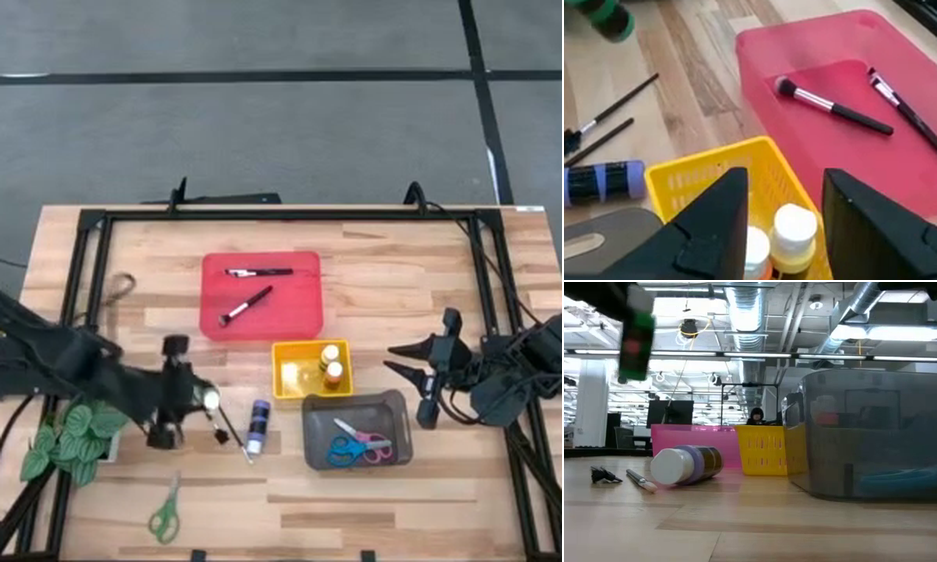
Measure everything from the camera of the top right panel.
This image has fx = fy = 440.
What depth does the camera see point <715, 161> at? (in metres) 0.38 metres
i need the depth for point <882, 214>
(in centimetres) 8 centimetres
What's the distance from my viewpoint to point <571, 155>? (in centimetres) 44 centimetres
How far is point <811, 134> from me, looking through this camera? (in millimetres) 480 millimetres
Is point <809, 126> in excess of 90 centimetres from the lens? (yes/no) no
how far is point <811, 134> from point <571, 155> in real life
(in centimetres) 25 centimetres
